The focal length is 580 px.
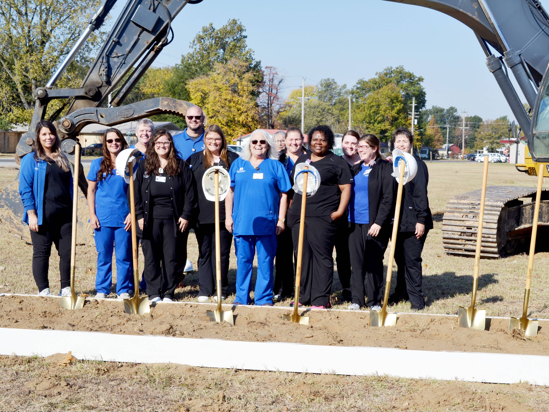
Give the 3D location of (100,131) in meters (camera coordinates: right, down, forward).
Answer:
(-12.43, -5.30, 41.36)

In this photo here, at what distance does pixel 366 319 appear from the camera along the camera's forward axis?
514cm

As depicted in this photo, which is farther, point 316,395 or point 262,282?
point 262,282

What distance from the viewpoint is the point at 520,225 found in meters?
9.03

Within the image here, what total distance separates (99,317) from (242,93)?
38091mm

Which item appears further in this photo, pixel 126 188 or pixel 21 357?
pixel 126 188

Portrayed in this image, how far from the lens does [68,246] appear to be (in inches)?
235

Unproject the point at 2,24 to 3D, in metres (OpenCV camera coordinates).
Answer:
(-13.07, -8.71, 27.95)

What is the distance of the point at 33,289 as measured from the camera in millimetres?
6518

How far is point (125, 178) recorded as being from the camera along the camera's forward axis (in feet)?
18.0

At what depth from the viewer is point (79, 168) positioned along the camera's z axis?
22.9 feet

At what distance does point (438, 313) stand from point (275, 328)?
6.26 feet

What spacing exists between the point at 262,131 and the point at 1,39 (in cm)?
2655

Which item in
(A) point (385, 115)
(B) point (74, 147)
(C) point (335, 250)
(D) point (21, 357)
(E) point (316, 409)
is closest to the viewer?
(E) point (316, 409)

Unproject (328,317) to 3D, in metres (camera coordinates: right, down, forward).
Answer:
(0.49, 1.01, 5.20)

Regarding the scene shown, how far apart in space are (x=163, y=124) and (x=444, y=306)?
18656 mm

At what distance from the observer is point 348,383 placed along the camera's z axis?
4.03 metres

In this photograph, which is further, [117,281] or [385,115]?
[385,115]

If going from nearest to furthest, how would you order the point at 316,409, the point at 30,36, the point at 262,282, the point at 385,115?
the point at 316,409
the point at 262,282
the point at 30,36
the point at 385,115

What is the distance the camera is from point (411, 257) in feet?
19.5

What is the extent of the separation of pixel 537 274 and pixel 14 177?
19272 millimetres

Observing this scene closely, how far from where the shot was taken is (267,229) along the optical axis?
224 inches

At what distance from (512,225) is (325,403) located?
629 cm
